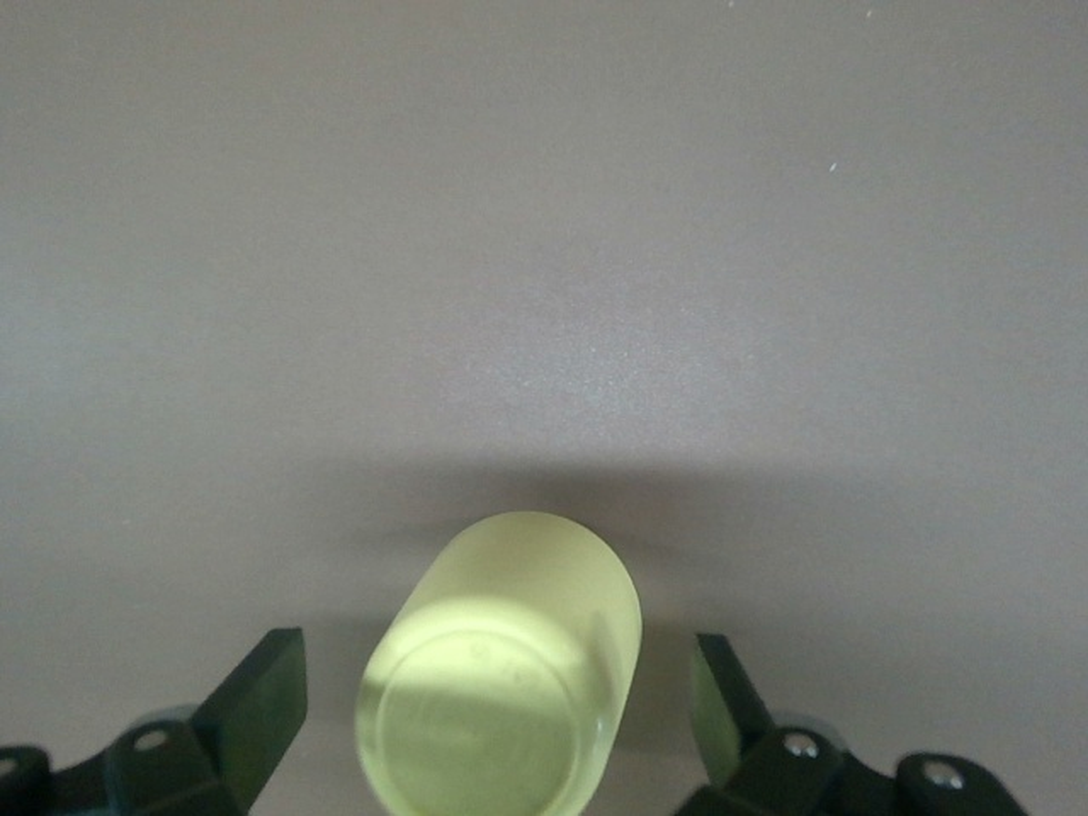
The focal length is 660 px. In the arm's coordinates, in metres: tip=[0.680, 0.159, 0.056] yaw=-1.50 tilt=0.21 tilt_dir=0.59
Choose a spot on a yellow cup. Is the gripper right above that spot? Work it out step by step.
Yellow cup: at (502, 672)
Where the gripper would land: (504, 650)
Gap right in the image ~ 0.004 m
Gap up in the image ~ 0.004 m
Image right, in the arm's axes = (cos(yaw), sin(yaw)) = (cos(-1.50), sin(-1.50)) = (0.071, -0.997)
Image up, in the arm's axes = (-sin(yaw), cos(yaw)) = (0.997, 0.071)
Move = gap right * image right + gap up * image up = 0.004 * (0.071, -0.997) + 0.004 * (0.997, 0.071) = (0.004, -0.004) m
Target = tip + move = (0.680, 0.159) + (0.004, -0.004) = (0.684, 0.155) m
Distance to move = sqrt(0.004**2 + (-0.004)**2) = 0.006 m
Lined up (within 0.02 m)? 0.006 < 0.02, so yes
